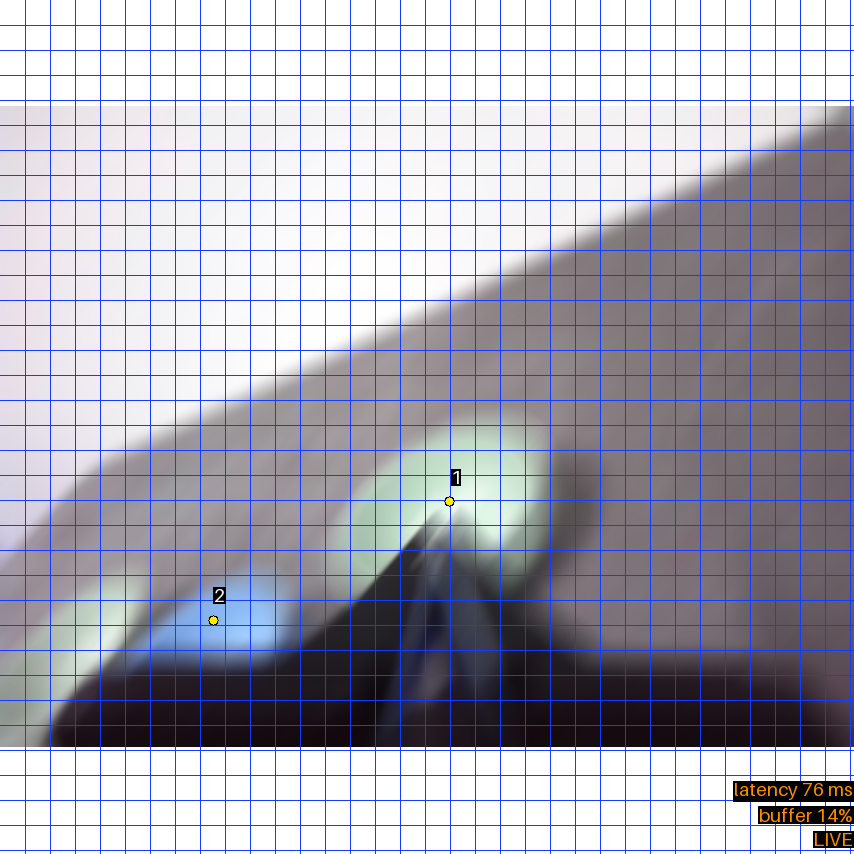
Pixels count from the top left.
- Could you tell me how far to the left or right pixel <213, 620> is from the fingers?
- Left 148 mm
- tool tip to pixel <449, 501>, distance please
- 286 mm
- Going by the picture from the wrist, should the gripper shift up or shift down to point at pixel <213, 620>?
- Down
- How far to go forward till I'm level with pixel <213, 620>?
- 213 mm
